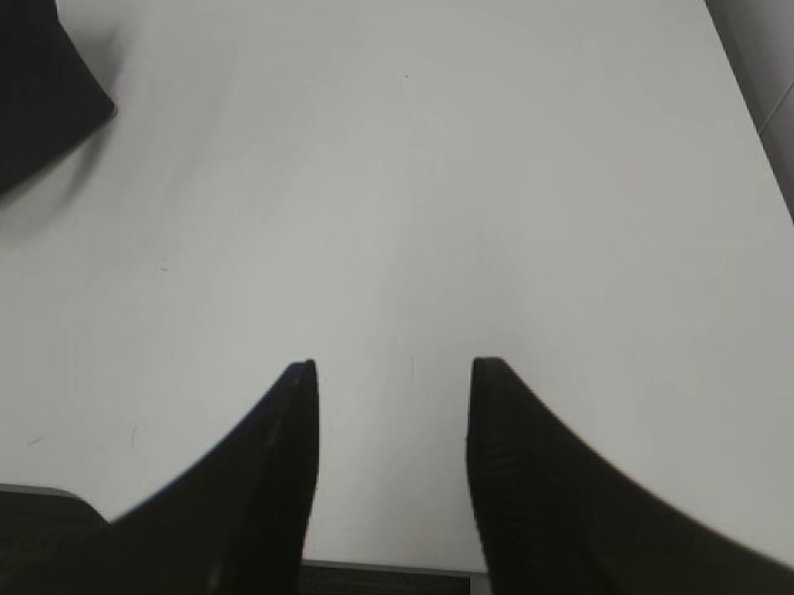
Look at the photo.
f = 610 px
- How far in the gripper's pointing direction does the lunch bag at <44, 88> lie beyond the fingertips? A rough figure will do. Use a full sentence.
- In the gripper's forward direction, the gap from the tips to the lunch bag at <44, 88> measures 33 cm.
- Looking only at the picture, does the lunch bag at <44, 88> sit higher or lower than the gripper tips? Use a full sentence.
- The lunch bag at <44, 88> is higher in the picture.
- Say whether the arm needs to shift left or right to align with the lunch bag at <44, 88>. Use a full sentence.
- The lunch bag at <44, 88> is positioned to the gripper's left.
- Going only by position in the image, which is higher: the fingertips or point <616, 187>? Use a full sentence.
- In the image, point <616, 187> appears higher than the fingertips.
